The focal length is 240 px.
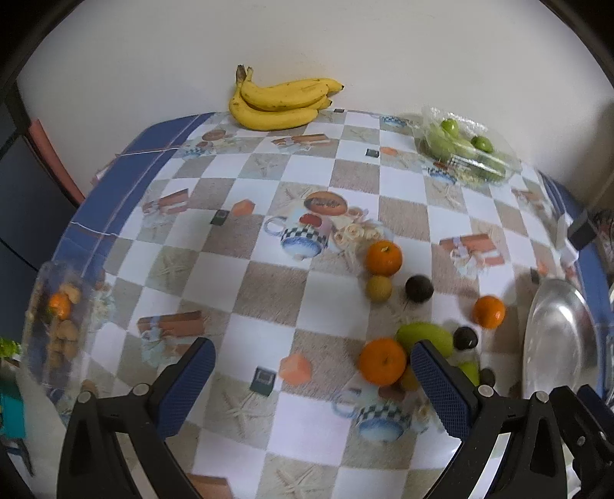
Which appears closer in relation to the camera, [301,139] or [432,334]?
[432,334]

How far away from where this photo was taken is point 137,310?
227mm

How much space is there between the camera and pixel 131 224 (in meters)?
0.29

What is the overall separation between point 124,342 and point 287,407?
0.685 feet

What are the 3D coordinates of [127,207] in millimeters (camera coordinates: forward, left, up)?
(310, 322, 109)

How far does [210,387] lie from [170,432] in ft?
0.49

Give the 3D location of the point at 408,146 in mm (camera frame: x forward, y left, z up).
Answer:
(342, -167, 213)

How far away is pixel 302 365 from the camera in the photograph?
7.88 inches

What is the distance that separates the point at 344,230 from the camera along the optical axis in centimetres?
26.3

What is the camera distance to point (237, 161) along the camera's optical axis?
1.086ft

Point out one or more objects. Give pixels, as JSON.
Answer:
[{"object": "clear fruit box", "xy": [58, 323]}]

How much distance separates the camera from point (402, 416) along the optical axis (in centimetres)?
17.2

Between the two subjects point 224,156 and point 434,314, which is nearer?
point 434,314

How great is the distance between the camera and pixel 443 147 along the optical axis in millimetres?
294

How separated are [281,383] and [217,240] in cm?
17.7

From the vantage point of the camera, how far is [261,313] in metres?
0.22

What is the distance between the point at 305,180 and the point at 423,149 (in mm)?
225

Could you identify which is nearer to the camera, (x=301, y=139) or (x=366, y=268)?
(x=366, y=268)
